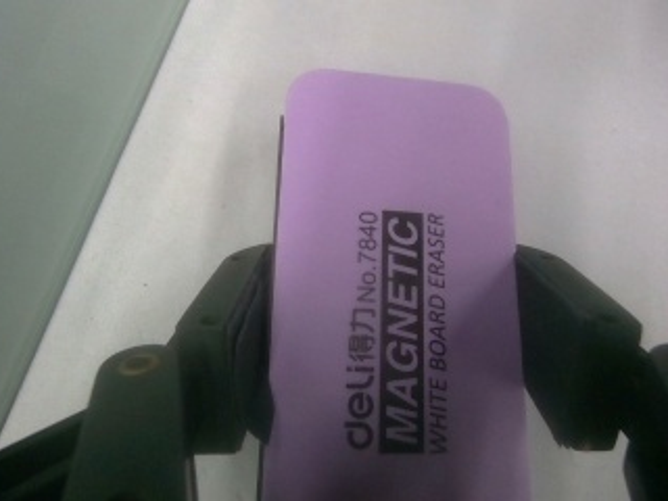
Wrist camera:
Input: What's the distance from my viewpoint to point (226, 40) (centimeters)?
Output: Somewhere near 13.3 cm.
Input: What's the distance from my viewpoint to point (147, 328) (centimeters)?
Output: Somewhere near 11.3 cm.
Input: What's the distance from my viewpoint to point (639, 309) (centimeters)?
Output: Somewhere near 12.6 cm.
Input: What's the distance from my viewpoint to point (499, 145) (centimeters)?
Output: Somewhere near 8.7 cm.
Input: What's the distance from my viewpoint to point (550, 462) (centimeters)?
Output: Somewhere near 10.6 cm.
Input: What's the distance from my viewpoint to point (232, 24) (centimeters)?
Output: Somewhere near 13.4 cm.
